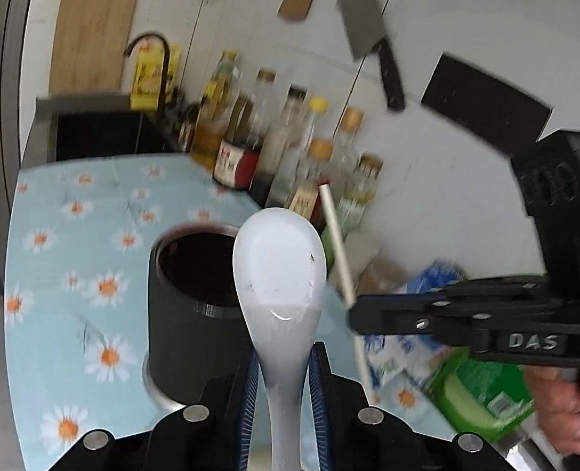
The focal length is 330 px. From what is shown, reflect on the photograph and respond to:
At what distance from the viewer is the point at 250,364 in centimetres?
10.4

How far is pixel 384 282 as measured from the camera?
44.0 cm

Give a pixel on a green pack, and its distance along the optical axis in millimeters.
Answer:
[482,395], 334 millimeters

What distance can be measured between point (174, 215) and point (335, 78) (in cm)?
37.8

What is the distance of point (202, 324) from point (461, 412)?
0.367m

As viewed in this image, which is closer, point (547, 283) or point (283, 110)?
point (547, 283)

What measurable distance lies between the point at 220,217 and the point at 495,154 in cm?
46.2

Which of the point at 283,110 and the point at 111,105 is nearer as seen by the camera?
the point at 283,110

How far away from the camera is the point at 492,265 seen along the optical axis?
0.377 metres

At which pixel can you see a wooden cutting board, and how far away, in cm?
(93, 40), 78.0 cm

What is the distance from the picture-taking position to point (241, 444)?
70 mm

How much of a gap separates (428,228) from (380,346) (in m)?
0.182

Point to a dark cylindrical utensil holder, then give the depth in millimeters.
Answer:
(191, 320), 207 millimeters

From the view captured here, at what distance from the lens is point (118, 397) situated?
27.0 centimetres

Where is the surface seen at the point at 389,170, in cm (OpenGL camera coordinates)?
(15.4, 10.3, -49.1)

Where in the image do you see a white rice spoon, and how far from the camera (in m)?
(279,282), 0.112 m

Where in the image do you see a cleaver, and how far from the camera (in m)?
[370, 37], 0.458 m

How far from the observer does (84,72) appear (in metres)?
0.831

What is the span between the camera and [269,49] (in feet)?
2.222

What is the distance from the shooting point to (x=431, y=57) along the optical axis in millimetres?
398

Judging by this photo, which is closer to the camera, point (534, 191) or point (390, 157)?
point (534, 191)

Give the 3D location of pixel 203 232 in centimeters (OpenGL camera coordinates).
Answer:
(-7.4, 0.3, -27.8)
